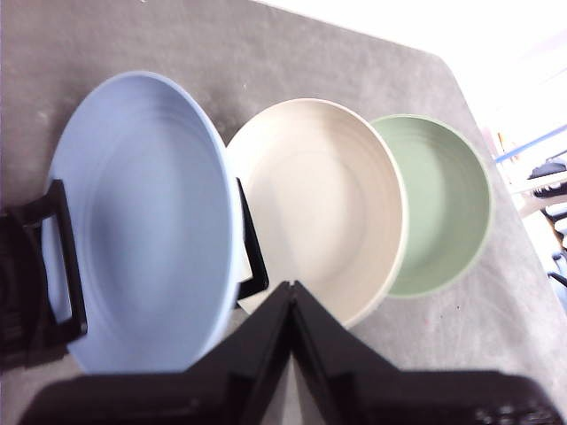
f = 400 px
How far sideways must you move the gripper to be aligned with the blue plate @ <143, 222>? 10.2 centimeters to the left
10 centimeters forward along the gripper axis — would that still leave it short of the blue plate @ <143, 222>? Reply YES or NO. YES
